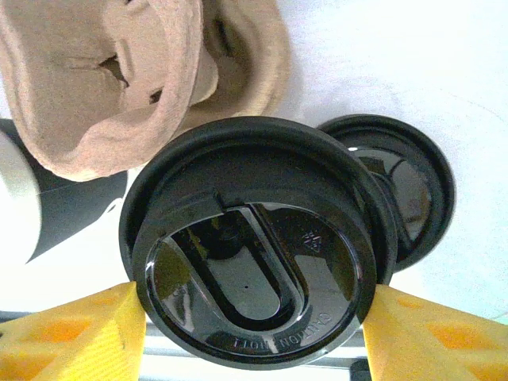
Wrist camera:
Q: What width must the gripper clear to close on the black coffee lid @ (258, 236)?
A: Just about 77 mm.
